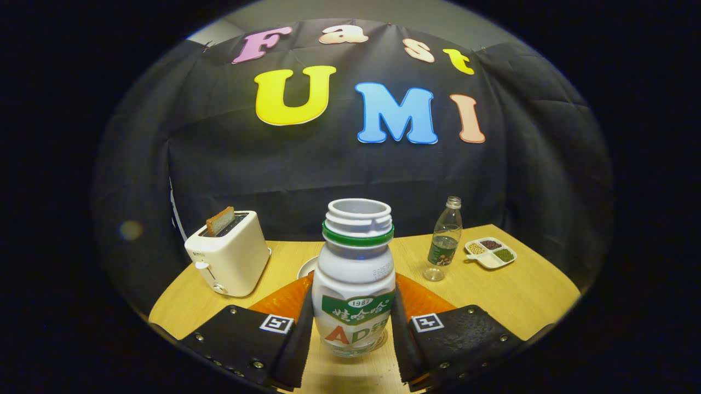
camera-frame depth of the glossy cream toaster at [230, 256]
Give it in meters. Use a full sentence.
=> In camera coordinates, the glossy cream toaster at [230, 256] has a depth of 0.271 meters.
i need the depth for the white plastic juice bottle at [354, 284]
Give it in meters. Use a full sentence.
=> The depth of the white plastic juice bottle at [354, 284] is 0.091 meters.
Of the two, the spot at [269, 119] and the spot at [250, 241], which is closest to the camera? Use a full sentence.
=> Of the spot at [250, 241] and the spot at [269, 119], the one nearer the lens is the spot at [250, 241].
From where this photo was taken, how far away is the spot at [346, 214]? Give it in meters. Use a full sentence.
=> The depth of the spot at [346, 214] is 0.090 meters.
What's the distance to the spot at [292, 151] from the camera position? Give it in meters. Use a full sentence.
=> As far as I can tell, the spot at [292, 151] is 0.571 meters from the camera.
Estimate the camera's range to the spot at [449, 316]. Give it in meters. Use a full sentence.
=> The camera is separated from the spot at [449, 316] by 0.063 meters.
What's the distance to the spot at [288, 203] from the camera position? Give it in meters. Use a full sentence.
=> From the viewpoint of this photo, the spot at [288, 203] is 0.618 meters away.
